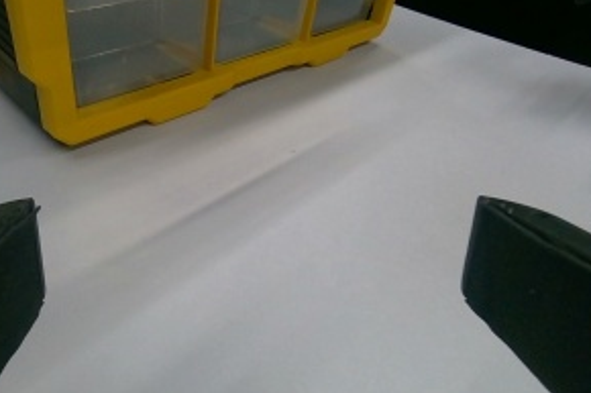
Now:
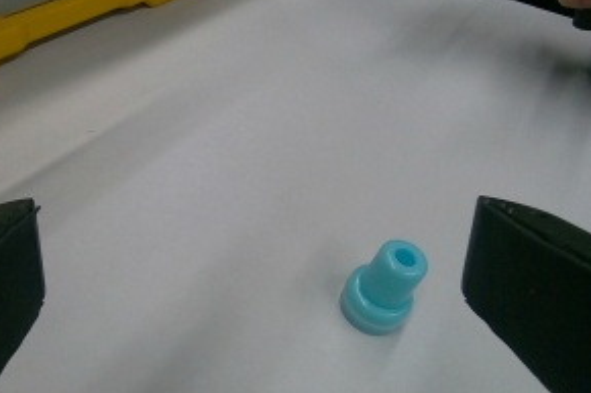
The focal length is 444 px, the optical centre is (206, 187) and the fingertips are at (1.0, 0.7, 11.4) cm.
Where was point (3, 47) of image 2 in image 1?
[219, 86]
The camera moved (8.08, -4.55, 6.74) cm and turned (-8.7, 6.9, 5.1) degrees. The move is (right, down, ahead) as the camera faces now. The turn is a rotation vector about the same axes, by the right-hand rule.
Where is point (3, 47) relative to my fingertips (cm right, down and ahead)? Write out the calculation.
Match in image 1: (219, 86)
Lens distortion: small
With the camera's turn undone = (219, 86) rotated by (8.7, -6.9, -5.1) degrees = (152, 13)
Parallax in x = 152 - 3 = 149 px
Pixels from centre = 152 - 206 = -54 px
Depth = (focal length · move right - pixels from centre · move ahead) / parallax = (444 · 8.08 - (-54) · 6.74) / 149 = (3587.52 - (-363.96)) / 149 = 3951.48 / 149 = 26.5 cm
Right of the camera = (x - centre x) · depth / focal length = (3 - 206) · 26.5 / 444 = -12.1 cm
Down from the camera = (y - centre y) · depth / focal length = (47 - 187) · 26.5 / 444 = -8.4 cm
From the fingertips = (right, down, depth) - fingertips = (-12.1, -8.4, 26.5) - (1.0, 0.7, 11.4) = (-13.1, -9.1, 15.1) cm
If I closed now, would that point be between the fingertips? no
